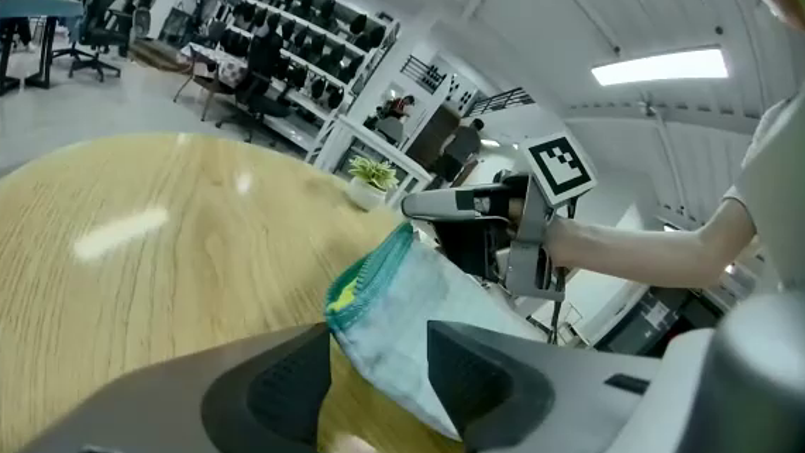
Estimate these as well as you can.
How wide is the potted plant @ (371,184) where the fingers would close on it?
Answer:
approximately 7.4cm
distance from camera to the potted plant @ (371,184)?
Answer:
approximately 31.3cm
